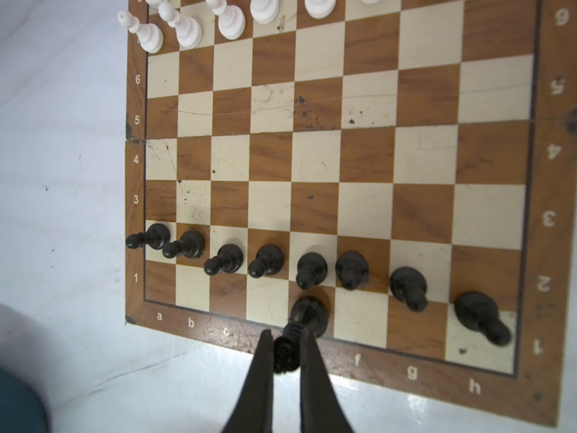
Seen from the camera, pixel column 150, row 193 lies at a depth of 16.0 cm.
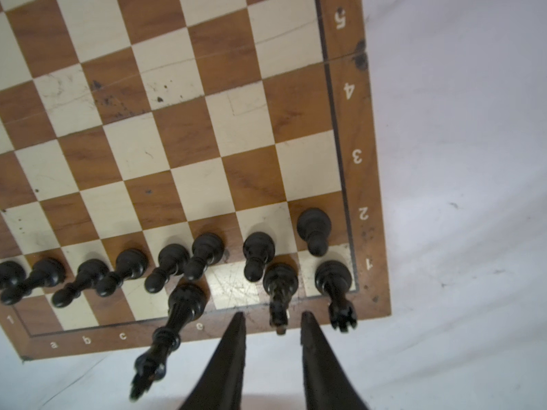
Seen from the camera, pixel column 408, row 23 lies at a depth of 9.5 cm.
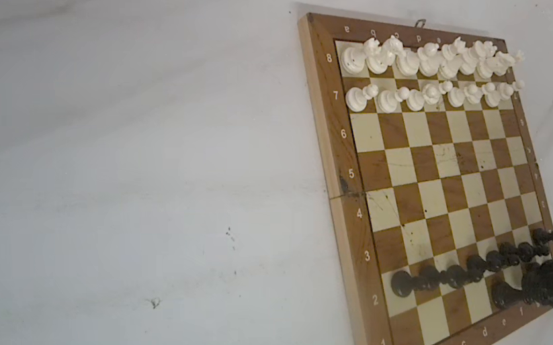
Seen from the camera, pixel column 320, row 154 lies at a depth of 30.6 cm.
